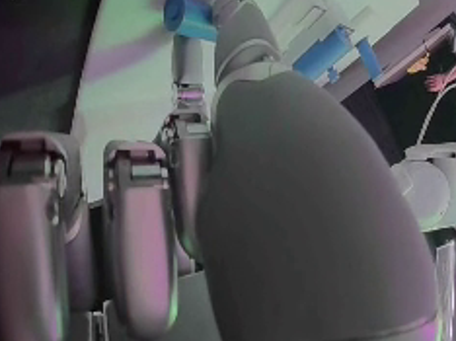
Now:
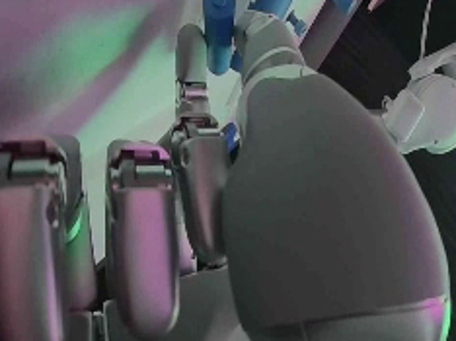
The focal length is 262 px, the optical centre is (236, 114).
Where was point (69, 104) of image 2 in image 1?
[168, 47]
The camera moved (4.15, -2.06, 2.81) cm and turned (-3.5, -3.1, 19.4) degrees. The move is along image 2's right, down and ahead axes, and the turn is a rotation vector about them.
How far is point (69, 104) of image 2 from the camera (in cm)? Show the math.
In image 1: (168, 47)
Lens distortion: too large to triangulate
Estimated depth: about 11.0 cm
